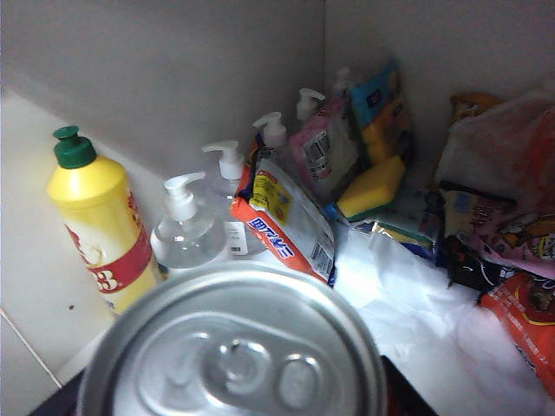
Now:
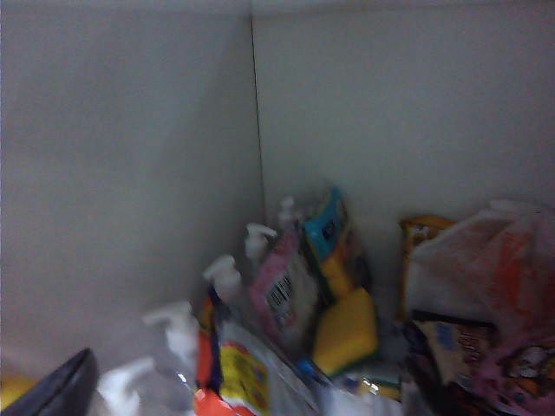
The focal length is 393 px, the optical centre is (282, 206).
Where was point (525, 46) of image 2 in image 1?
out of view
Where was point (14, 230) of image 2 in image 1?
[92, 49]
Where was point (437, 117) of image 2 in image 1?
out of view
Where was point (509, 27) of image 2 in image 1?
out of view
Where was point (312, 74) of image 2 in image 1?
out of view
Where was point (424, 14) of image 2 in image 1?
out of view
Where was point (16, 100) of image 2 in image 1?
out of view
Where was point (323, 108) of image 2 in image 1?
out of view
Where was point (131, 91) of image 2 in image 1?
out of view
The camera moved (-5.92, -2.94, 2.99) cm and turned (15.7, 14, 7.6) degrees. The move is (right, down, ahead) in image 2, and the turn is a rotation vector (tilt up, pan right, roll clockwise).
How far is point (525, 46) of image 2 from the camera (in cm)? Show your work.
In image 1: out of view, so can't triangulate
Estimated depth ≈ 42.4 cm
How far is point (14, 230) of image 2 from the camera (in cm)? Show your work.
In image 1: (92, 49)
Lens distortion: small
Without the rotation = (92, 49) rotated by (-15.7, -14, -7.6) degrees = (-42, 184)
Shift in x = -42 - 14 = -56 px
Pixels from centre = -42 - 282 = -324 px
Depth = (focal length · move right - pixels from centre · move ahead) / shift = (393 · (-5.92) - (-324) · 2.99) / (-56) = (-2326.56 - (-968.76)) / (-56) = -1357.8 / (-56) = 24.2 cm
